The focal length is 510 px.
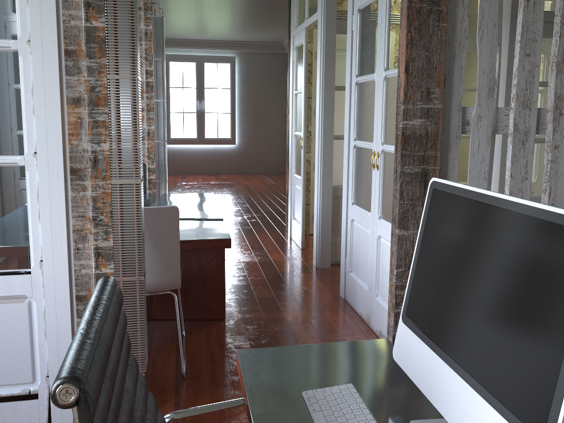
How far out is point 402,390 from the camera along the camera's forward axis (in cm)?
117

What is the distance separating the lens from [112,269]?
2.05 meters

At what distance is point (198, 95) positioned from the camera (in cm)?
1120

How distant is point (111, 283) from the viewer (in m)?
0.99

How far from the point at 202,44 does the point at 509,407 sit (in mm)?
11226

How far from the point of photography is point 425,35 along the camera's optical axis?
2.02 metres

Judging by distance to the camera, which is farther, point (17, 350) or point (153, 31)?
point (153, 31)

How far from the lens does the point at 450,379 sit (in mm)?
931

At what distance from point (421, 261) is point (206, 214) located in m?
2.59

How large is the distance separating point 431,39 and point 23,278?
1893 mm

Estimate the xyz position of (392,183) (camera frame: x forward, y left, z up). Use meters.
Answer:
(2.91, -0.64, 0.16)

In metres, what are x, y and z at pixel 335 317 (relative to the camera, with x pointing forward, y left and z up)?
(3.46, -0.36, -0.72)

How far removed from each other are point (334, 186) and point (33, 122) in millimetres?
3006

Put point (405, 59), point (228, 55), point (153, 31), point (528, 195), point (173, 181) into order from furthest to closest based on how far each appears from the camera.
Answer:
point (228, 55)
point (173, 181)
point (153, 31)
point (528, 195)
point (405, 59)

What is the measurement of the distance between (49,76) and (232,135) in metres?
9.70

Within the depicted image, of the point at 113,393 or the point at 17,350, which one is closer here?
the point at 113,393

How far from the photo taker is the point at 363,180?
11.0 feet

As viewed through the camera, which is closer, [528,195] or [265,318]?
[528,195]

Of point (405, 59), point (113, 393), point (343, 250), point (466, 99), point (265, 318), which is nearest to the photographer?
point (113, 393)

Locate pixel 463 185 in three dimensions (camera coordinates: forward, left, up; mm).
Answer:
(972, -350, 50)

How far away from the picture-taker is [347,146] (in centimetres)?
359

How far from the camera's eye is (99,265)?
2.03 metres

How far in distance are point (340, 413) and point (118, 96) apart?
1.43 meters
